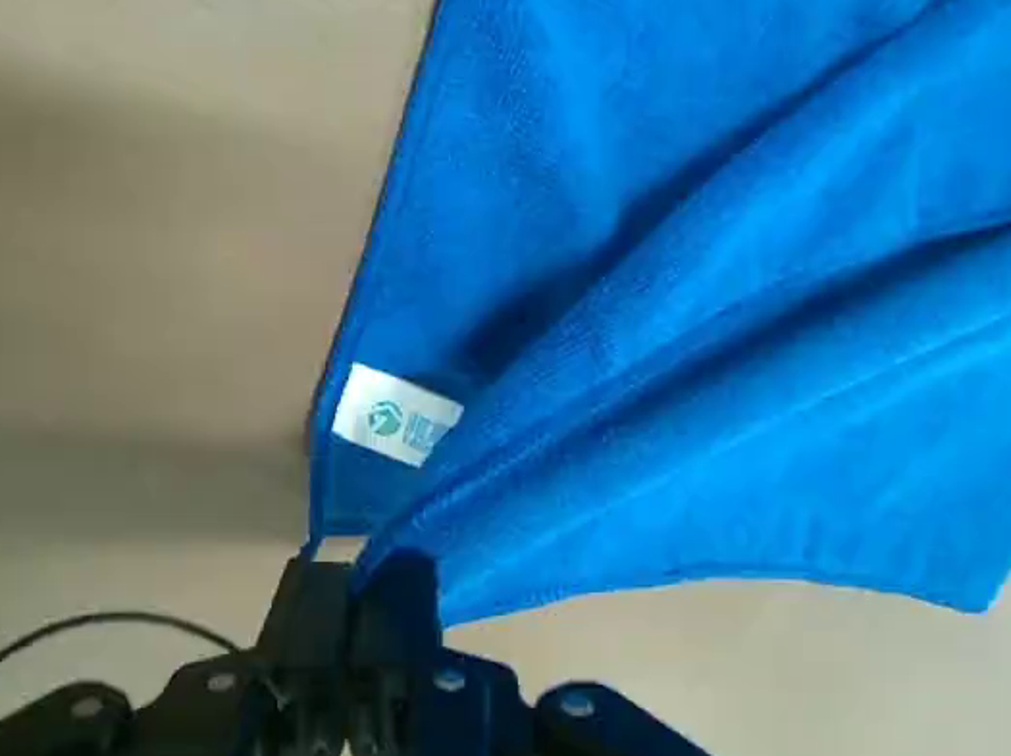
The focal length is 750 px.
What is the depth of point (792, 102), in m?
0.21
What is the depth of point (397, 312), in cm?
20.1
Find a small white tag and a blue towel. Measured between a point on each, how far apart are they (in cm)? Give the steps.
Small white tag: at (391, 416), depth ≈ 21.3 cm
Blue towel: at (696, 237), depth ≈ 21.3 cm
Difference in the image plane ≈ 10.1 cm
Depth difference = 21.3 - 21.3 = 0.0 cm
Total distance = sqrt(difference in the image plane^2 + depth difference^2) = sqrt(10.1^2 + 0.0^2) = 10.1 cm
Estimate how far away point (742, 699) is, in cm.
35.3
